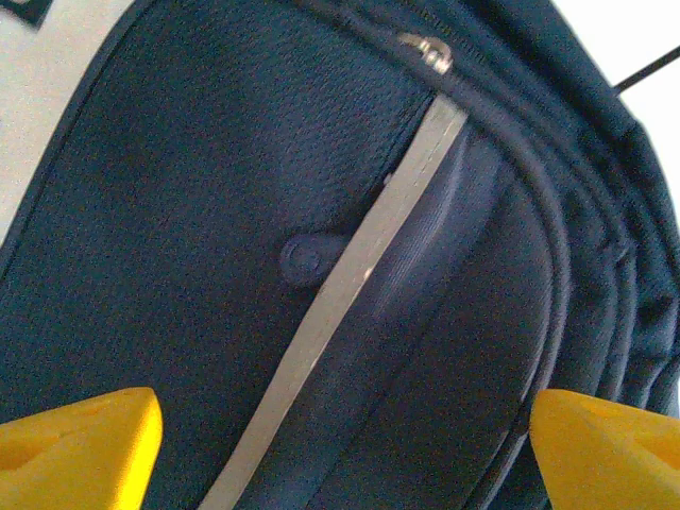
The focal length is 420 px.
Question: Horizontally speaking, does the student bag @ (192, 213) need to move left or right to be in the middle of the image?
Answer: right

Question: Going sideways, which direction moves the gripper toward the little round stud: right or left?
Answer: left

